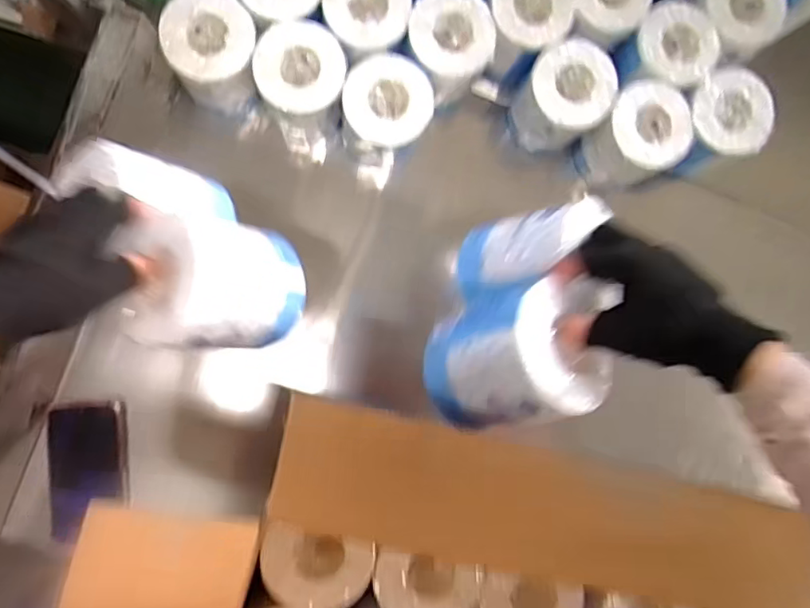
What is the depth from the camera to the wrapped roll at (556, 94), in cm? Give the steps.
Edges: (564, 40), (563, 148)
Physical size across the line of sight ≈ 13.0 cm
Size in pixels = √((564 − 563)² + (148 − 40)²) = 108 px
Focal length ≈ 570 px
Depth = focal length × physical size ÷ size in pixels = 570 × 13.0 ÷ 108 = 68.6 cm
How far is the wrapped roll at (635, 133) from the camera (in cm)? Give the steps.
Edges: (581, 139), (694, 139)
Physical size across the line of sight ≈ 13.6 cm
Size in pixels = 694 − 581 = 113 px
Depth = focal length × physical size ÷ size in pixels = 570 × 13.6 ÷ 113 = 68.6 cm
